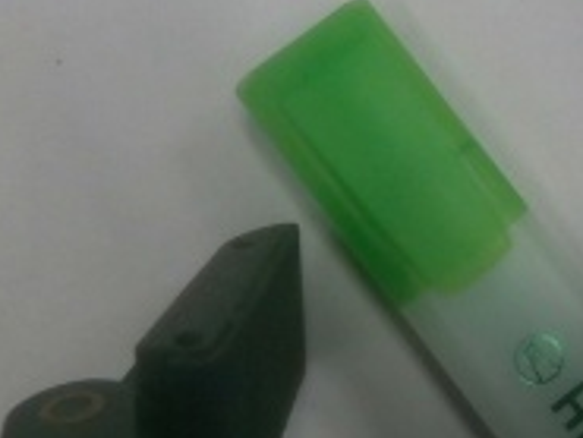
In this photo, does the green-capped highlighter at pixel x=474, y=319 lie less than 16 cm from the point the shot was taken from?
=> Yes
Depth estimate for point x=367, y=360, please. A rough figure will do.
=> Approximately 11 cm
i need the depth for point x=297, y=247
A rough figure will do.
=> Approximately 11 cm
Estimate how far point x=471, y=426 lies from the green-capped highlighter at pixel x=474, y=319 in the physical scene. A rough figure will do.
=> Approximately 2 cm
Estimate the true distance between point x=61, y=411 and point x=196, y=130. A rough figure will do.
=> Approximately 6 cm
